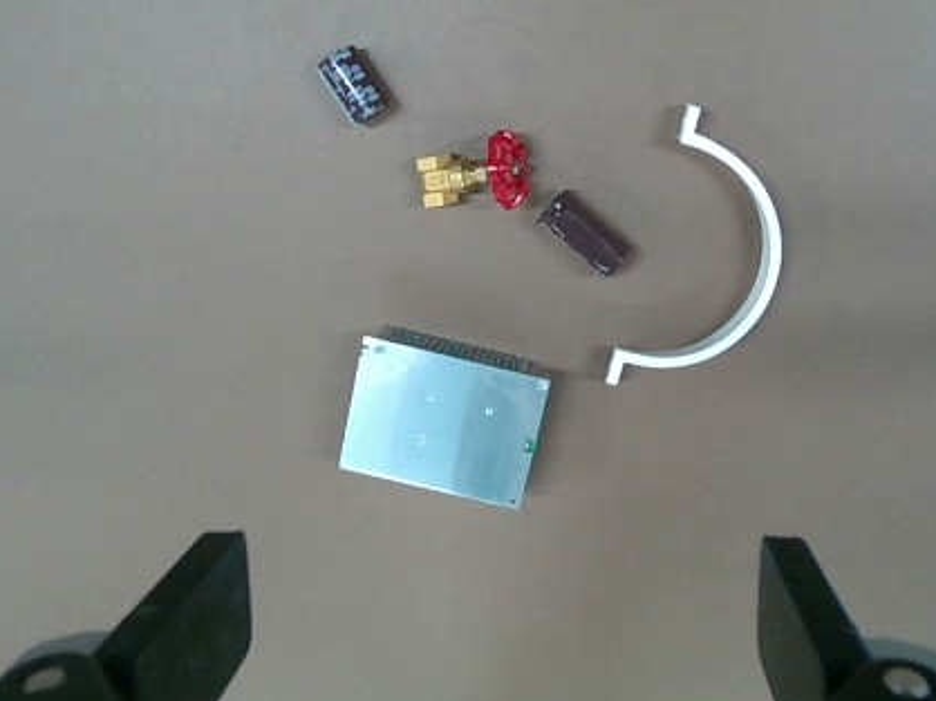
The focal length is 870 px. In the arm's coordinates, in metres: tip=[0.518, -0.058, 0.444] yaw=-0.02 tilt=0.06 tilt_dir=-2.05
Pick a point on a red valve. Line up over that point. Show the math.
Red valve: at (509, 169)
Spot straight below the gripper: (560, 255)
Gap right in the picture ≈ -0.030 m
Gap up in the picture ≈ 0.062 m
Picture right, in the arm's axes = (cos(yaw), sin(yaw)) = (cos(-0.02), sin(-0.02)) = (1.000, -0.020)
Picture up, in the arm's axes = (-sin(yaw), cos(yaw)) = (0.020, 1.000)
Move = gap right × picture right + gap up × picture up = -0.030 × (1.000, -0.020) + 0.062 × (0.020, 1.000) = (-0.029, 0.063) m
Goal = tip + move = (0.518, -0.058) + (-0.029, 0.063) = (0.489, 0.005) m
Distance to move = √((-0.029)² + 0.063²) = 0.069 m
Already lined up (within 0.02 m)? 0.069 ≥ 0.02, so no
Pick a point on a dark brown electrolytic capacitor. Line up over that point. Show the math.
Dark brown electrolytic capacitor: at (567, 218)
Spot straight below the gripper: (560, 255)
Gap right in the picture ≈ 0.006 m
Gap up in the picture ≈ 0.028 m
Picture right, in the arm's axes = (cos(yaw), sin(yaw)) = (cos(-0.02), sin(-0.02)) = (1.000, -0.020)
Picture up, in the arm's axes = (-sin(yaw), cos(yaw)) = (0.020, 1.000)
Move = gap right × picture right + gap up × picture up = 0.006 × (1.000, -0.020) + 0.028 × (0.020, 1.000) = (0.007, 0.028) m
Goal = tip + move = (0.518, -0.058) + (0.007, 0.028) = (0.525, -0.030) m
Distance to move = √(0.007² + 0.028²) = 0.029 m
Already lined up (within 0.02 m)? 0.029 ≥ 0.02, so no
